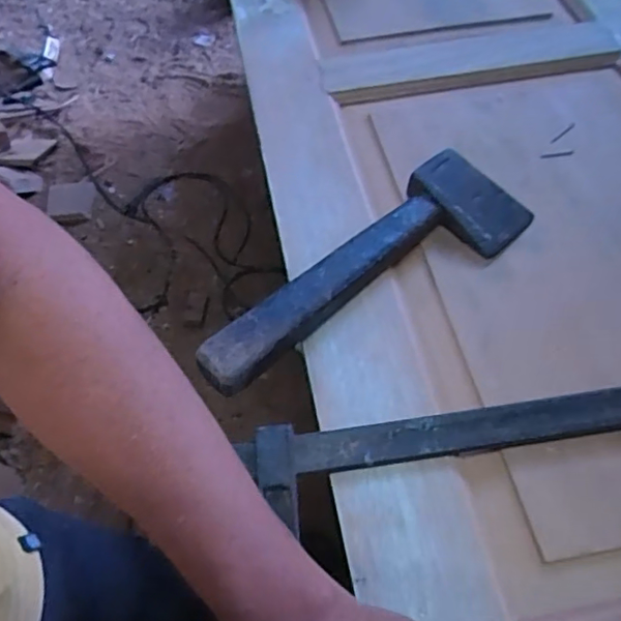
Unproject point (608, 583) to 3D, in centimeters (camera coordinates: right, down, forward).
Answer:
(19.8, 18.1, 39.0)

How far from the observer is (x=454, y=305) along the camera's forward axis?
528 millimetres

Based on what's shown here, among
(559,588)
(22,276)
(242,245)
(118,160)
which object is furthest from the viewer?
(118,160)

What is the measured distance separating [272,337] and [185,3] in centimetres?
214.4

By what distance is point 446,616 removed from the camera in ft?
1.237

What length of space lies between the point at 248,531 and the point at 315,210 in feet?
1.180

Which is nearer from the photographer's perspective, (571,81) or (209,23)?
(571,81)

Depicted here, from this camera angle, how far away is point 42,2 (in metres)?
2.279

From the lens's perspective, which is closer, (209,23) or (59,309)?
(59,309)

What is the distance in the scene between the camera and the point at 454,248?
1.819 feet

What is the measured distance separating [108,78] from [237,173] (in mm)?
630

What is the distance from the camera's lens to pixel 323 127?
667 mm

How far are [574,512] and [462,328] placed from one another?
170 mm

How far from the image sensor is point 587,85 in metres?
0.695

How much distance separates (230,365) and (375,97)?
0.408 m

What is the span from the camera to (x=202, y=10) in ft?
7.104

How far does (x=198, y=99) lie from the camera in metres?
1.885

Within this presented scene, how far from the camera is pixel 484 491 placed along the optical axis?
42.8 centimetres

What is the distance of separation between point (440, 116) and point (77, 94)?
1.598 m

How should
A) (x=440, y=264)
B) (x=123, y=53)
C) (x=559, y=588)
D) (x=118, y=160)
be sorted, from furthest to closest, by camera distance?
(x=123, y=53)
(x=118, y=160)
(x=440, y=264)
(x=559, y=588)

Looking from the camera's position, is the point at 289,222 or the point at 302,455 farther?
the point at 289,222

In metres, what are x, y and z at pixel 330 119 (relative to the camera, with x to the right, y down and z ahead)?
(0.023, -0.220, 0.675)

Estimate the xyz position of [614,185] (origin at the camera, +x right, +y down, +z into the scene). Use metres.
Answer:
(0.305, -0.125, 0.589)
